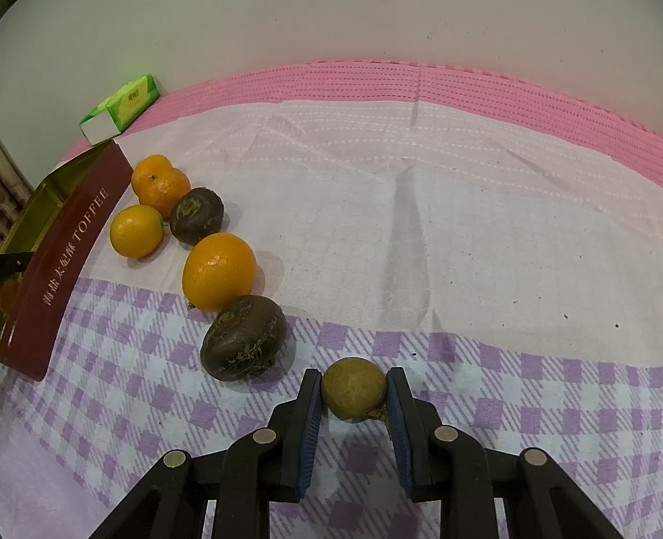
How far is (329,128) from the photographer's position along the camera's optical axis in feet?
0.779

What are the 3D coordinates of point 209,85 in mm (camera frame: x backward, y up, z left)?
(-387, 296, 196)

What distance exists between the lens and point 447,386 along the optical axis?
0.359 ft

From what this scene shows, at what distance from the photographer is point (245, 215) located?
0.187m

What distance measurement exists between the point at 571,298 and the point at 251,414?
173 mm

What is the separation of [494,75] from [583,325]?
35.4 centimetres

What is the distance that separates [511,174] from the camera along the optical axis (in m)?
0.184

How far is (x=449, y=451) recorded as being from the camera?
64 millimetres

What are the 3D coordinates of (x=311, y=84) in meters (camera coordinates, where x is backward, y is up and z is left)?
(-0.310, 0.221, 0.027)

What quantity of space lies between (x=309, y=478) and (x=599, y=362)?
0.486ft

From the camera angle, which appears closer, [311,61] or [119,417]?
[119,417]

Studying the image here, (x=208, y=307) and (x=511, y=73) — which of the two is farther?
(x=511, y=73)

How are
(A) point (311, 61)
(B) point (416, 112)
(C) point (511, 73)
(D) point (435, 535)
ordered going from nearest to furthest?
(D) point (435, 535)
(B) point (416, 112)
(C) point (511, 73)
(A) point (311, 61)

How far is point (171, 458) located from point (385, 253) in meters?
0.132

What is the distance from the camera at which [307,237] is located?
0.168m

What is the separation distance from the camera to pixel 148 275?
6.76 inches

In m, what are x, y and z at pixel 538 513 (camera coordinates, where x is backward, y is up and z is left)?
(-0.037, -0.051, -0.044)

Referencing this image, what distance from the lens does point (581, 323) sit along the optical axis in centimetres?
11.7

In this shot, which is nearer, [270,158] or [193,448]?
[193,448]

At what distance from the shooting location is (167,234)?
190 millimetres

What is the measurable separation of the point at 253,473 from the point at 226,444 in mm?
63

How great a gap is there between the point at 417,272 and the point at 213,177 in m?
0.172

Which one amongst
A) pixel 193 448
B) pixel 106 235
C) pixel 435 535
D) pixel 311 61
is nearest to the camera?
pixel 435 535
